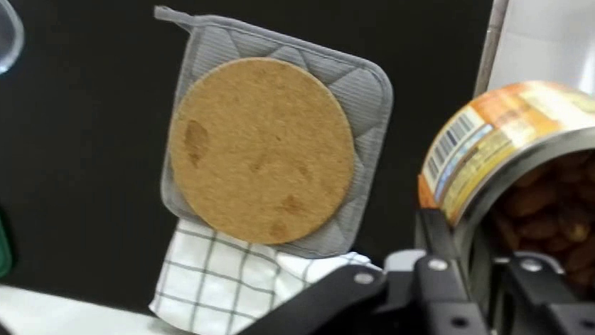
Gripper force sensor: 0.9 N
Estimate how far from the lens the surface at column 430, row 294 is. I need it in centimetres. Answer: ~10.7 centimeters
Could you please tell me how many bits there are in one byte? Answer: Eight bits
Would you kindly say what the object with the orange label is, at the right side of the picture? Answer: A tin can
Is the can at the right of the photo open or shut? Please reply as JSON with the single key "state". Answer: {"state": "open"}
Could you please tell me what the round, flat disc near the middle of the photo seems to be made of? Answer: Cork
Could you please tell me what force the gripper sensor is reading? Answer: 0.9 N
